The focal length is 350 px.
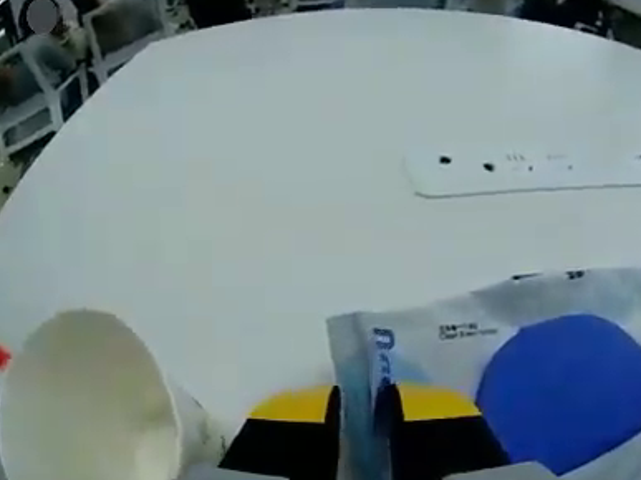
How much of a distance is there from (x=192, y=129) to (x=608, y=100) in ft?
1.66

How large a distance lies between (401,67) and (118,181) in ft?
1.08

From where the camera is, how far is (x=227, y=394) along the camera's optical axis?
0.485 feet

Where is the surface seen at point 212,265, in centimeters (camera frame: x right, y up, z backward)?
(-6.3, -1.5, -20.0)

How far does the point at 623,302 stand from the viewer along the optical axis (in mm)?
137

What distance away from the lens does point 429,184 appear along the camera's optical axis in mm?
228

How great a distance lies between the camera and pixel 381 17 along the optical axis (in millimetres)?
558

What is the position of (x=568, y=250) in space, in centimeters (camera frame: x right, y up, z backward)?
(15.3, -0.7, -17.8)

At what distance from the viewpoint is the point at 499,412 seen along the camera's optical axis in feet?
0.39

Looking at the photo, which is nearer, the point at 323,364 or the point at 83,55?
the point at 323,364

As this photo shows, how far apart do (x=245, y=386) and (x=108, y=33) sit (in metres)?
1.88

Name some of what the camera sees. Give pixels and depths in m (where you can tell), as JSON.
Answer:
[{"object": "white power strip", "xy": [542, 169], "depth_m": 0.230}, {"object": "white bench", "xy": [285, 159], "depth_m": 0.260}, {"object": "flat plastic packet", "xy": [542, 384], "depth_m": 0.120}, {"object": "paper cup", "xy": [95, 417]}]

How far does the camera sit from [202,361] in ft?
0.53

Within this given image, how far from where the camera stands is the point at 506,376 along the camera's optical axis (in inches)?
4.95

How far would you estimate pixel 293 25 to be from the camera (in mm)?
550

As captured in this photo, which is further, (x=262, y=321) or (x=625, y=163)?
(x=625, y=163)

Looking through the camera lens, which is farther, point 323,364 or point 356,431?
point 323,364

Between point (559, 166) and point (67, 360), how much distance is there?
1.071 ft
